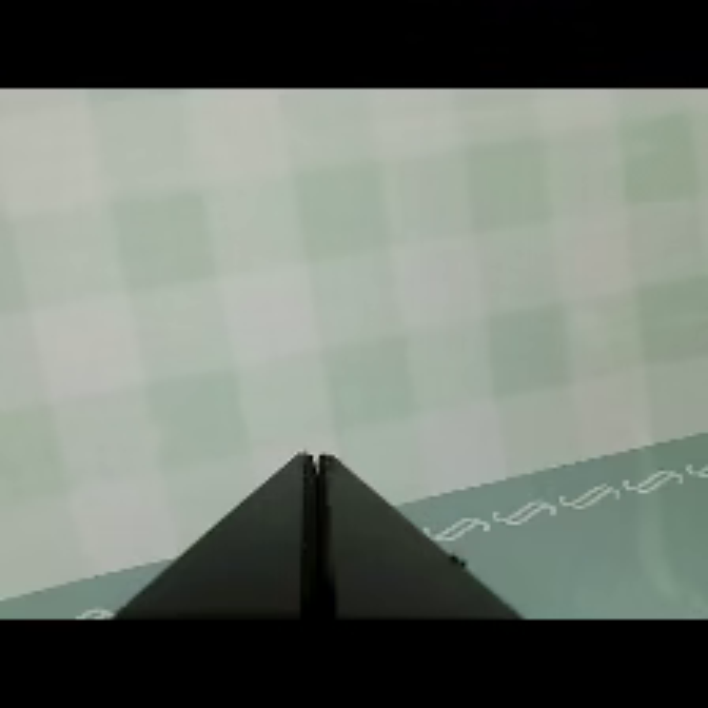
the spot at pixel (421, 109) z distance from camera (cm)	33.6
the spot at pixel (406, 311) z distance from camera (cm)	34.4
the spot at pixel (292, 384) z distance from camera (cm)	33.8
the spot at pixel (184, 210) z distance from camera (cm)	32.1
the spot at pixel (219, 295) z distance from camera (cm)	32.8
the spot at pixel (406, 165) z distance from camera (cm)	33.7
